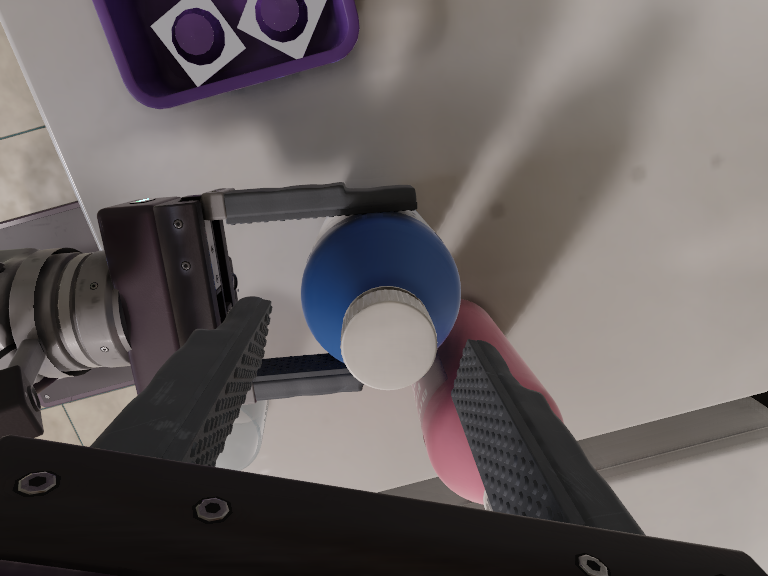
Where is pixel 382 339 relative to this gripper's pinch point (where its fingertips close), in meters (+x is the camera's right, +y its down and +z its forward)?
(0.006, -0.003, 0.012)

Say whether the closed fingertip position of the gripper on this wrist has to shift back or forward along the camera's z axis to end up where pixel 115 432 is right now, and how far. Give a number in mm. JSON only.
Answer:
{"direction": "back", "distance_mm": 95}

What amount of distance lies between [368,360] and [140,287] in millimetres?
129

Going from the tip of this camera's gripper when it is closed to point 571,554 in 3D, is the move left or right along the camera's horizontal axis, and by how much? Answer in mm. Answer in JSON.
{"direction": "right", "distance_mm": 33}

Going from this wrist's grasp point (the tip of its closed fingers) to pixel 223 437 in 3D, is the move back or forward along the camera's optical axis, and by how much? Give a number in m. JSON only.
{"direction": "back", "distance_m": 0.058}

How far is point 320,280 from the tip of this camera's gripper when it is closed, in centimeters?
6.8

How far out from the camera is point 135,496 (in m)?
0.062

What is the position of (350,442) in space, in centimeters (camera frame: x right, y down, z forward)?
(-3.0, 14.0, 45.9)

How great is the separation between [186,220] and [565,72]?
0.983 feet

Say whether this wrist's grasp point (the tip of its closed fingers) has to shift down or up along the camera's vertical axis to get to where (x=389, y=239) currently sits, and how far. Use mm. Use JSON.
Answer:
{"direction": "up", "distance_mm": 45}

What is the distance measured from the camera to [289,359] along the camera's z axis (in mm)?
298

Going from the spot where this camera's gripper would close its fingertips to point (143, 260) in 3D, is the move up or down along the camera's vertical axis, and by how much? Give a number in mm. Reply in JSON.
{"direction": "up", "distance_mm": 36}

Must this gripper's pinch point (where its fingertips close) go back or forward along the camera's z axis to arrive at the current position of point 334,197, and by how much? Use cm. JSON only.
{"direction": "forward", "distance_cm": 7.2}

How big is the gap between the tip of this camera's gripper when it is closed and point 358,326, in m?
0.013

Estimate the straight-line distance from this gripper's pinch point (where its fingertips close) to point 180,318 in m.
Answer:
0.121

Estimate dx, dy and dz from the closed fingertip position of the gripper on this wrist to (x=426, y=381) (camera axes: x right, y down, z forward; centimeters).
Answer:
(3.4, 3.6, 13.5)

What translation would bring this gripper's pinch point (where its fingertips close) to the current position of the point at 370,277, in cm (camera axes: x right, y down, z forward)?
(0.1, -2.7, 4.1)

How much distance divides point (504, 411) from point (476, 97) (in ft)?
1.008

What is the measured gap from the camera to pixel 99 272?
0.827 feet

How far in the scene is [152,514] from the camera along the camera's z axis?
0.060 metres
